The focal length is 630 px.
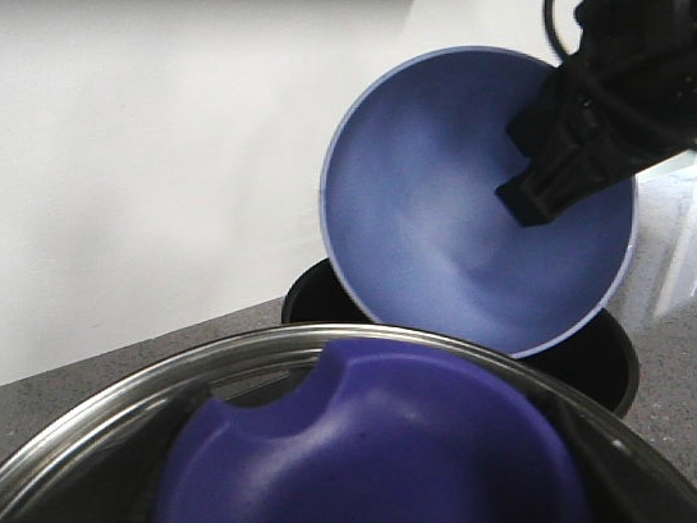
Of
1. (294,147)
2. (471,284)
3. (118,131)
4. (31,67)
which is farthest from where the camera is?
(294,147)

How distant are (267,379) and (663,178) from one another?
930mm

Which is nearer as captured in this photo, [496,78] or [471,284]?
[496,78]

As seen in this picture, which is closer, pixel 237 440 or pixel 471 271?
pixel 237 440

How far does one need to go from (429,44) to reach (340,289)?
296mm

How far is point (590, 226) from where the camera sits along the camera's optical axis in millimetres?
321

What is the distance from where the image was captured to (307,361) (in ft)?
0.576

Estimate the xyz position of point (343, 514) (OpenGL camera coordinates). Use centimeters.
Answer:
(-0.1, -3.5, -8.8)

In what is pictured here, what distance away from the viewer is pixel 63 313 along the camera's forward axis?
45.6 cm

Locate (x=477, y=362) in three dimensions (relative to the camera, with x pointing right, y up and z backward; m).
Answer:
(0.035, -0.027, -0.170)

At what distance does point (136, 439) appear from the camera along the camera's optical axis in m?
0.088

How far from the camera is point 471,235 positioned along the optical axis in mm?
345

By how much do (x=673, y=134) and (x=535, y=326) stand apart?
0.114 metres

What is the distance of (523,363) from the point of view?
0.558ft

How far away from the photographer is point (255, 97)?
1.551 ft

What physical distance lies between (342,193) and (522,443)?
231 mm

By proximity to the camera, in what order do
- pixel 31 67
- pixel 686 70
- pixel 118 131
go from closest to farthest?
1. pixel 686 70
2. pixel 31 67
3. pixel 118 131

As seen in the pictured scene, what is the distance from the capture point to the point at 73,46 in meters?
0.384

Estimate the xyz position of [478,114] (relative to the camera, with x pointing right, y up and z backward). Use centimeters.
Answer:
(6.8, 7.6, -32.4)

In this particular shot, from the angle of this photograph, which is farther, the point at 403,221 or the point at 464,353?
the point at 403,221

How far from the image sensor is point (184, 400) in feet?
0.315

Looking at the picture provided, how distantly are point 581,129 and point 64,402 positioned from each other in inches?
14.79
